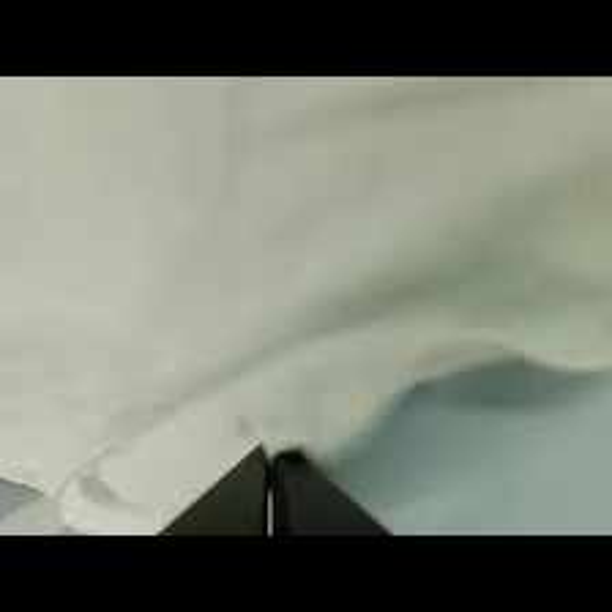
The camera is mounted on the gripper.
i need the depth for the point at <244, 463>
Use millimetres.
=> Along the camera's viewing axis, the point at <244, 463> is 176 millimetres out.
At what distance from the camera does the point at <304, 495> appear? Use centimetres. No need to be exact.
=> The distance between the lens and the point at <304, 495> is 15 centimetres.
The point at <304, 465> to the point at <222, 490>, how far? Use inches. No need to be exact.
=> The point at <222, 490> lies at a distance from the point at <304, 465> of about 1 inch.
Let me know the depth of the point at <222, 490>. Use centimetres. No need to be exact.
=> In this image, the depth of the point at <222, 490> is roughly 16 centimetres.
